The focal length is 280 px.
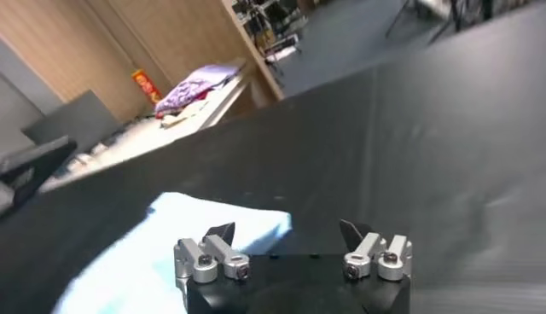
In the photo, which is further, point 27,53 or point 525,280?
point 27,53

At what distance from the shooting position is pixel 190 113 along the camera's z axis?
0.940 meters

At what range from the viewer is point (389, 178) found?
0.301 m

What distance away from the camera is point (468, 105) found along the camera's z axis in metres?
0.335

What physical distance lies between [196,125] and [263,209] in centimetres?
59.4

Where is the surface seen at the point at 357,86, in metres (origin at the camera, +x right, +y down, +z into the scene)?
(0.151, -0.138, 0.517)

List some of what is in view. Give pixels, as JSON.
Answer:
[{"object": "shirt", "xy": [171, 243]}]

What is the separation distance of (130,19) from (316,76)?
229.7cm

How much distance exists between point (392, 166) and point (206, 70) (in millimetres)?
961

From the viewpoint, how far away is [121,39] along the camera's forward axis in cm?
154.9

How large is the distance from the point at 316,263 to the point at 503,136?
9.67 inches

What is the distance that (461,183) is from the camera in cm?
25.4

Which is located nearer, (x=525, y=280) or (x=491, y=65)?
(x=525, y=280)

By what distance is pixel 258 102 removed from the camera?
1.277m

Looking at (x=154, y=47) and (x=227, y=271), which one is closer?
(x=227, y=271)

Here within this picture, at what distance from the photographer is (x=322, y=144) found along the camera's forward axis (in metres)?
0.417

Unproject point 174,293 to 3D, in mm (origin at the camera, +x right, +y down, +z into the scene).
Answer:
(-113, 148, 313)

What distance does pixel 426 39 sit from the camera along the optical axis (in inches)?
105.30
